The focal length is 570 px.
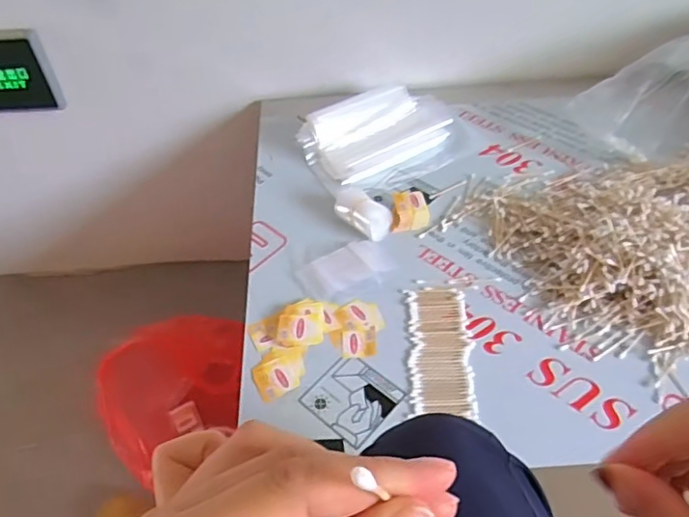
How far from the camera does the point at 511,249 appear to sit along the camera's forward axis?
0.812 m

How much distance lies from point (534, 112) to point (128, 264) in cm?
105.2

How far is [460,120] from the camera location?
1.024m

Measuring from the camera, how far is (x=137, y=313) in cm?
158.1

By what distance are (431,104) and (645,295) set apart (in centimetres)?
50.3

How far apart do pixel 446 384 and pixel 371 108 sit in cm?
52.4

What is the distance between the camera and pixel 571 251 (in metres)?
0.764

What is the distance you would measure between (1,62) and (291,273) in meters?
0.685

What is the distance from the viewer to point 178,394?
47.22 inches

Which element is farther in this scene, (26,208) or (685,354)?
(26,208)

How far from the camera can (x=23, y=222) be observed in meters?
1.441

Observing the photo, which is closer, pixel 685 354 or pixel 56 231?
pixel 685 354

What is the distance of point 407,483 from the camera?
0.165 m

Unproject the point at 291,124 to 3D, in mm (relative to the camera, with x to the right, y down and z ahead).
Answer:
(-96, -243, 1040)

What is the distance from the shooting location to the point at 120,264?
1.484m

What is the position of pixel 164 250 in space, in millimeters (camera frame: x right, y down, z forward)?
(-465, -21, 1476)

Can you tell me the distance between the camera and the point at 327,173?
3.073ft

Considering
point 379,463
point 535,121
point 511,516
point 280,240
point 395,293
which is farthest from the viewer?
point 535,121

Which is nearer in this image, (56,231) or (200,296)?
(56,231)

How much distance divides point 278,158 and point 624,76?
1.894ft

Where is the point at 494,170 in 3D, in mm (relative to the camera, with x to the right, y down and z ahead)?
(246, -144, 935)

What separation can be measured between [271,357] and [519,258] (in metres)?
0.371

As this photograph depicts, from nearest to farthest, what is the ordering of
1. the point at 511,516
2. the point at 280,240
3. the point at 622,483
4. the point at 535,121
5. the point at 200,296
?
the point at 622,483 → the point at 511,516 → the point at 280,240 → the point at 535,121 → the point at 200,296
